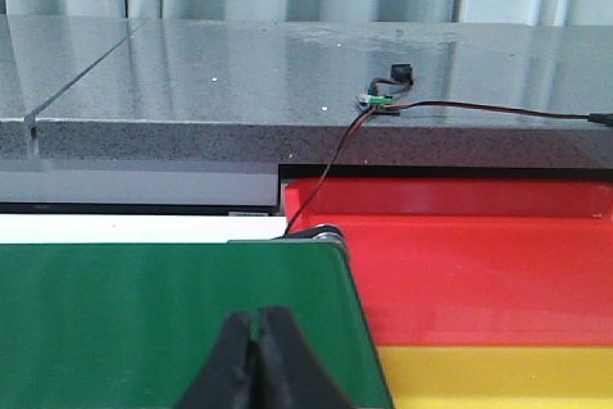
Tell me the sideways offset of the yellow tray located at (540, 408) relative to the end effector. In inches, please. Digits only. Use signs: + is right.
6.3
